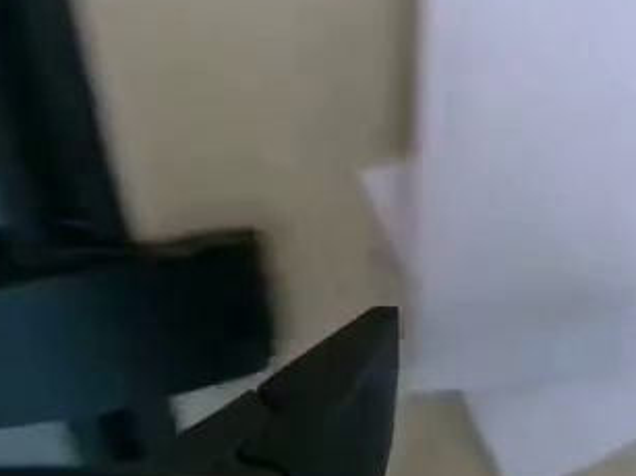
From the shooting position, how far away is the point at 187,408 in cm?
13.4

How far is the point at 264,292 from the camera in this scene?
0.120 m

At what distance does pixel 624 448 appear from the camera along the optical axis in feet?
0.477

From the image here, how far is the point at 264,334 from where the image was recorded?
0.392ft

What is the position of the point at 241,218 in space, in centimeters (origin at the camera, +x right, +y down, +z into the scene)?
(-1.3, -0.4, 12.4)

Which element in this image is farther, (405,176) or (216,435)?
(405,176)

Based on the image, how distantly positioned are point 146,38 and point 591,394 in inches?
4.40

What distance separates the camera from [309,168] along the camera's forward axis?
0.396ft

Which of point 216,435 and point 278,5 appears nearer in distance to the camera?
point 216,435

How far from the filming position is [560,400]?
0.457 ft

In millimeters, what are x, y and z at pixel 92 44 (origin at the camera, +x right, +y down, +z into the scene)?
(-34, -30, 113)

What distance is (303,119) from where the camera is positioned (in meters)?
0.118

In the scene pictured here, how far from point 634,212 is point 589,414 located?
49 mm

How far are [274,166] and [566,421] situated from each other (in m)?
0.084

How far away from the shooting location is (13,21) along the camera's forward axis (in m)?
0.109

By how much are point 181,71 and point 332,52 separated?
25 mm

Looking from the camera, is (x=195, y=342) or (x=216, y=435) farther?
(x=195, y=342)

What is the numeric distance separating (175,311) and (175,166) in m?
0.025

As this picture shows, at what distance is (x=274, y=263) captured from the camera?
127 millimetres

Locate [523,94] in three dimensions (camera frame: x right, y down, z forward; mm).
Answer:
(35, -25, 112)

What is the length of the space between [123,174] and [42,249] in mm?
18
